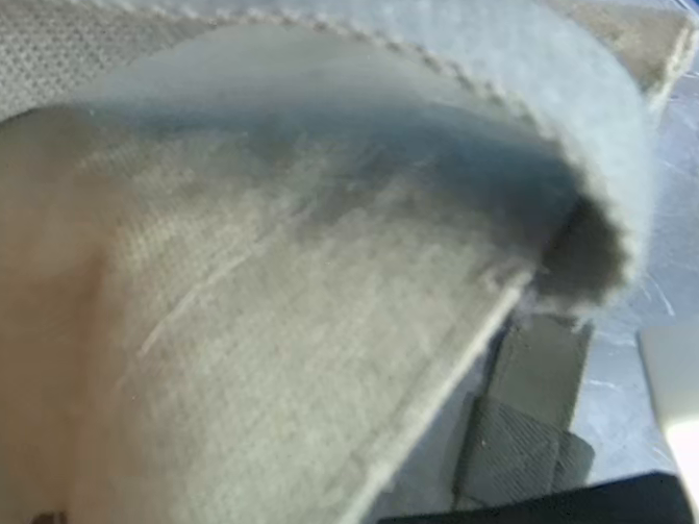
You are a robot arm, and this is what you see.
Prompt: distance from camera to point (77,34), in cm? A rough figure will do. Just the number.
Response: 7

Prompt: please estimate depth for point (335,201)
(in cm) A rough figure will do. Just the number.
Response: 8

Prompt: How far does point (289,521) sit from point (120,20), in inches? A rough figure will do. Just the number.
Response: 2

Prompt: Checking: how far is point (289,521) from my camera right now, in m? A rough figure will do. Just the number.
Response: 0.07

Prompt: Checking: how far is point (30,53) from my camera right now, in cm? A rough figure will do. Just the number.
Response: 8

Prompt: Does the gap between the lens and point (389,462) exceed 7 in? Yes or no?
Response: no

